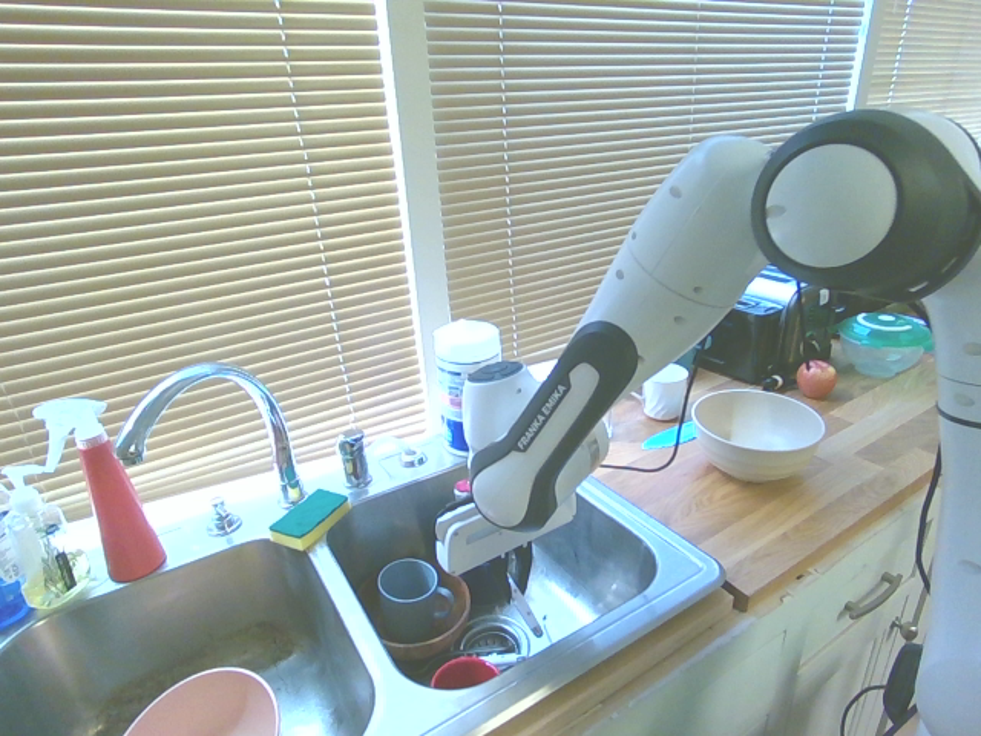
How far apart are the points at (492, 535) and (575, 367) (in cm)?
33.7
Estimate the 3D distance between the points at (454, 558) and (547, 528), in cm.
14.4
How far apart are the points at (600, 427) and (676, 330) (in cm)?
20.4
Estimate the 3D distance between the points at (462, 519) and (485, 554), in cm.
6.4
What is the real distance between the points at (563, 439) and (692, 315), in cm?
15.7
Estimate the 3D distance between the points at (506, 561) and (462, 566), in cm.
7.6
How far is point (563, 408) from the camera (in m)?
0.546
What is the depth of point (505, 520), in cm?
60.9
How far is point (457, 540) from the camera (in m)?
0.749
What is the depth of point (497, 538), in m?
0.784
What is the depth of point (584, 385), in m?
0.530
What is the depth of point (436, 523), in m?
0.744
